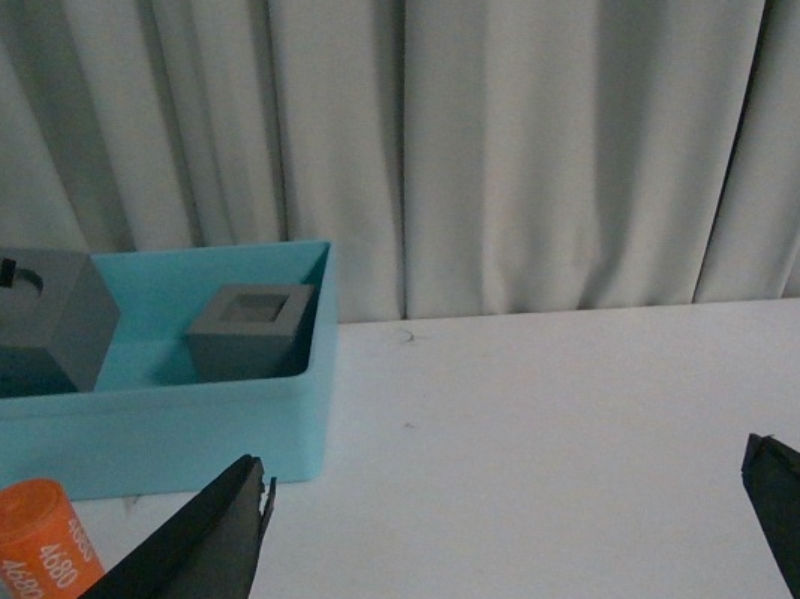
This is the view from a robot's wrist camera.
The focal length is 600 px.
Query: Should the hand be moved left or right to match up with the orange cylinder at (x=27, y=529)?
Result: The orange cylinder at (x=27, y=529)? left.
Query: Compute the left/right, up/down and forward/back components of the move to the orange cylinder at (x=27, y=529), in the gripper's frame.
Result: Move the gripper 22.8 centimeters to the left, 18.6 centimeters down and 14.6 centimeters forward.
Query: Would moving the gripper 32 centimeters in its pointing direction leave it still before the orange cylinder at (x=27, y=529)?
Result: no
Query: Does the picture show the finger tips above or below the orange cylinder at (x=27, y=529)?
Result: In the picture, the finger tips are above the orange cylinder at (x=27, y=529).
